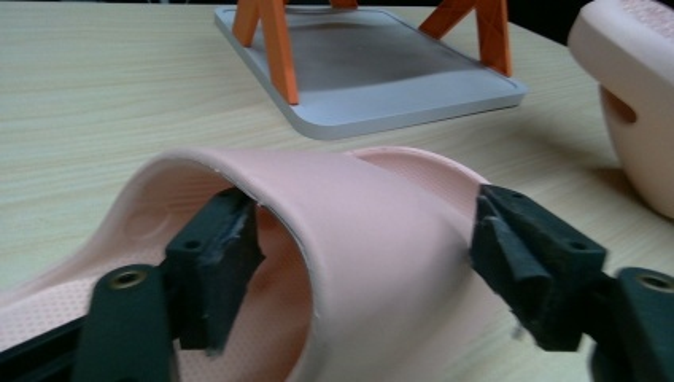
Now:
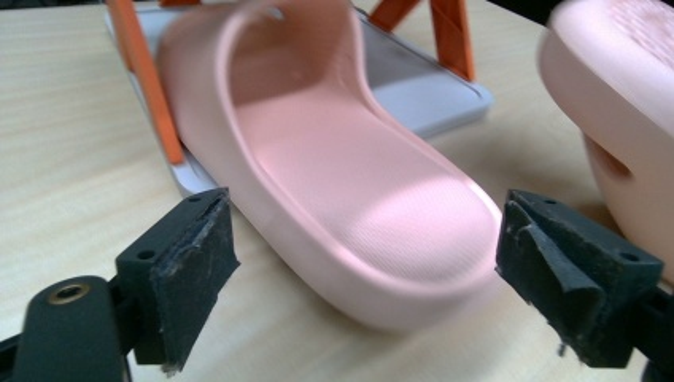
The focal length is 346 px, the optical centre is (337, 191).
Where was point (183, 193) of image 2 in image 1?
[297, 126]
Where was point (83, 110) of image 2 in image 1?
[210, 70]
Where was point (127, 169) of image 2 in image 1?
[251, 109]
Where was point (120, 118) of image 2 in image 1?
[237, 77]
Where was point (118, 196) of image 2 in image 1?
[248, 123]
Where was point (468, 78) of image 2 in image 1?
[505, 74]
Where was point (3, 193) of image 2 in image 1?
[170, 113]
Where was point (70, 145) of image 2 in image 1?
[207, 90]
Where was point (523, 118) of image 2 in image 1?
[551, 109]
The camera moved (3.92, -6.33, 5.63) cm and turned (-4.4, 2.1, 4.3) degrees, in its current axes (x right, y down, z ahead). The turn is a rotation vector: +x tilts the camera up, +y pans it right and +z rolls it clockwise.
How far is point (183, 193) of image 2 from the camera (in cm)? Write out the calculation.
In image 1: (297, 126)
Lens distortion: small
Corrected for the turn = (297, 126) rotated by (4.4, -2.1, -4.3) degrees = (277, 101)
Shift in x = 277 - 183 = 94 px
Pixels from centre = 277 - 337 = -60 px
Depth = (focal length · move right - pixels from centre · move ahead) / shift = (346 · 3.92 - (-60) · 5.63) / 94 = (1356.32 - (-337.8)) / 94 = 1694.12 / 94 = 18.0 cm
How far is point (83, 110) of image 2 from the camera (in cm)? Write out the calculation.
In image 1: (210, 70)
Lens distortion: small
Corrected for the turn = (210, 70) rotated by (4.4, -2.1, -4.3) degrees = (181, 48)
Shift in x = 181 - 83 = 98 px
Pixels from centre = 181 - 337 = -156 px
Depth = (focal length · move right - pixels from centre · move ahead) / shift = (346 · 3.92 - (-156) · 5.63) / 98 = (1356.32 - (-878.28)) / 98 = 2234.6 / 98 = 22.8 cm
